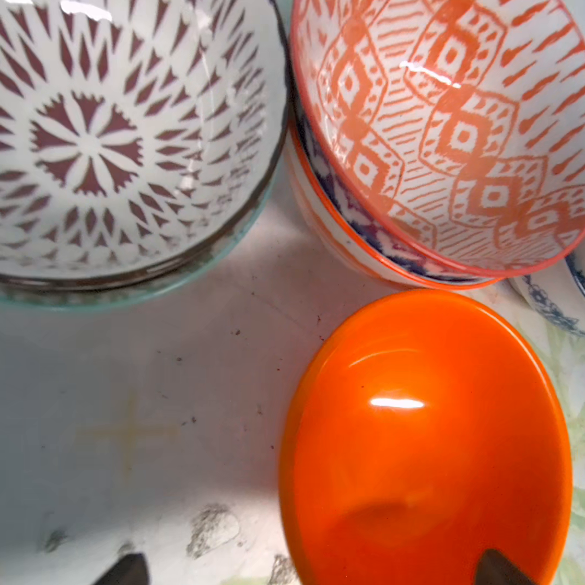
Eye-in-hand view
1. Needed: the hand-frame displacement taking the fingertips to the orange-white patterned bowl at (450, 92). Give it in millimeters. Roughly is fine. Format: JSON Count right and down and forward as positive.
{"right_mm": 60, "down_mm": -109, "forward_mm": 125}
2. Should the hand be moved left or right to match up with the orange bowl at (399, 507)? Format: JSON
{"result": "right"}
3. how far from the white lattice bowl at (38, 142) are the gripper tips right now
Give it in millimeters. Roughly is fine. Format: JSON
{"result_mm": 146}
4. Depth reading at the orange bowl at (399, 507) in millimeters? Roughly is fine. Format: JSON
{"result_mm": 146}
